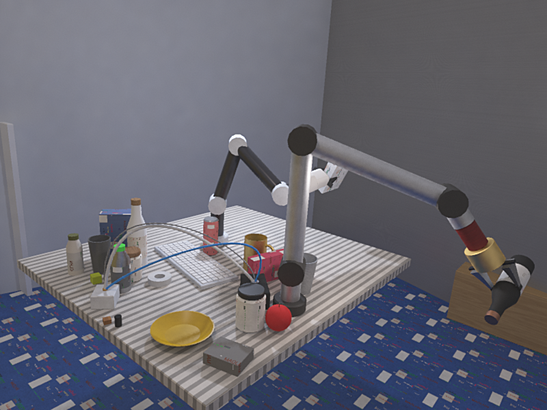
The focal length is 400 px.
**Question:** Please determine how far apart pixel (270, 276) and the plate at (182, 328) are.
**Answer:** 0.36 metres

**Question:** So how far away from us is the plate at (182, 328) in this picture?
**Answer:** 1.00 metres

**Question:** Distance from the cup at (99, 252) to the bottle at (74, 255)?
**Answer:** 0.07 metres

